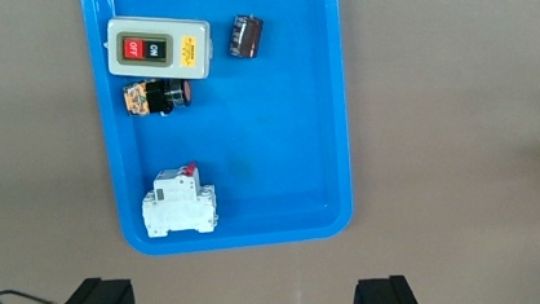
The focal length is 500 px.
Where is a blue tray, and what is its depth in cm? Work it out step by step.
Pixel: (262, 128)
Endpoints: (99, 108), (342, 84)
Apparent span = √((342 - 99)² + (108 - 84)²) = 244 px
True span ≈ 26.1 cm
Depth = focal length × true span / apparent span = 500 × 26.1 / 244 = 53.5 cm
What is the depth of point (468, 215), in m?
0.609
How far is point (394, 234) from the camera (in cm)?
61.2
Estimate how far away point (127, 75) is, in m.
0.543
